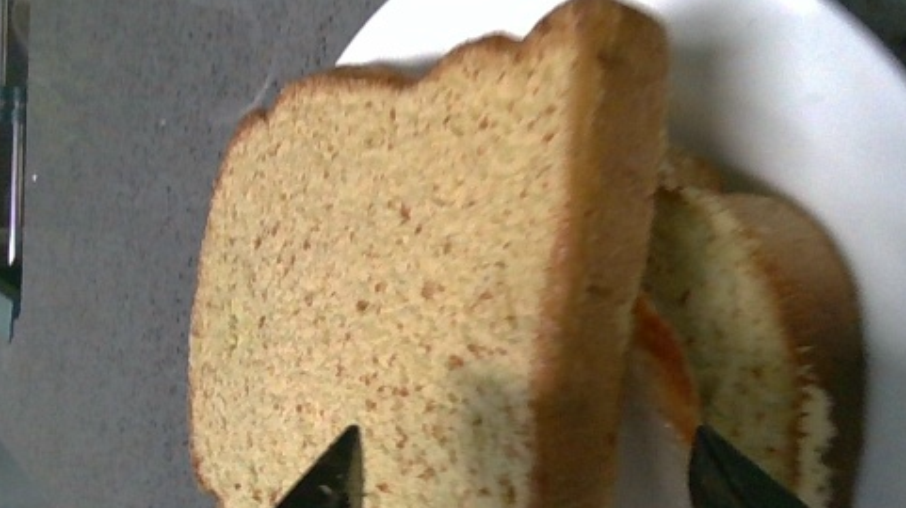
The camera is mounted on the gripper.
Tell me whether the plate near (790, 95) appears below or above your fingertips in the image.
above
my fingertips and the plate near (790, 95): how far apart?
roughly 7.1 centimetres
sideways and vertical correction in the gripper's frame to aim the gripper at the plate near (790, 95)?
right by 4.6 centimetres, up by 3.6 centimetres
